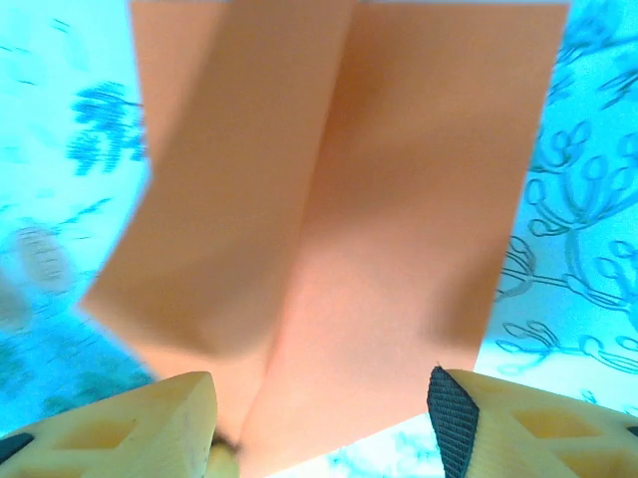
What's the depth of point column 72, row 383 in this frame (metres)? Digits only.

0.163

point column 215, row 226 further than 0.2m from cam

No.

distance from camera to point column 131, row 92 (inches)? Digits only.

3.9

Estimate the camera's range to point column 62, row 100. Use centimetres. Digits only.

10.7

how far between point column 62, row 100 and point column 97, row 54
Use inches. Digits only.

0.8

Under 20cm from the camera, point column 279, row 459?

Yes.

